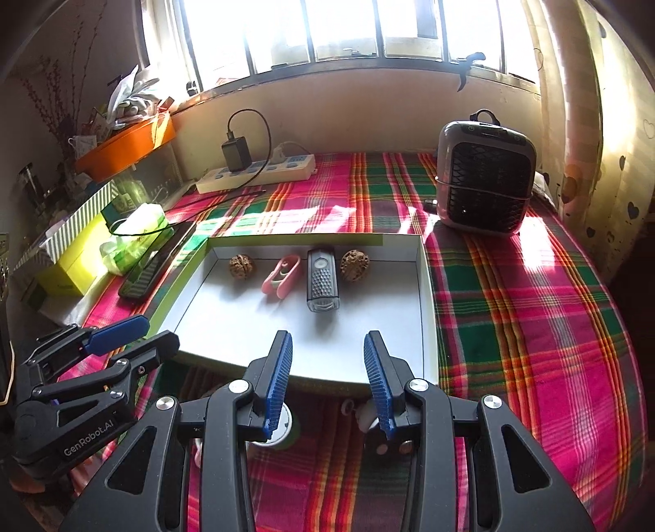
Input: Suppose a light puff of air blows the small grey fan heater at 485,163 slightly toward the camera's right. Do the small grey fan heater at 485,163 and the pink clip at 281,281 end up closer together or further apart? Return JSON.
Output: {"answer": "further apart"}
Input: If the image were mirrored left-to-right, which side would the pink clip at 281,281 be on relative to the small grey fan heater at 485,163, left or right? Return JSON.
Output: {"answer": "right"}
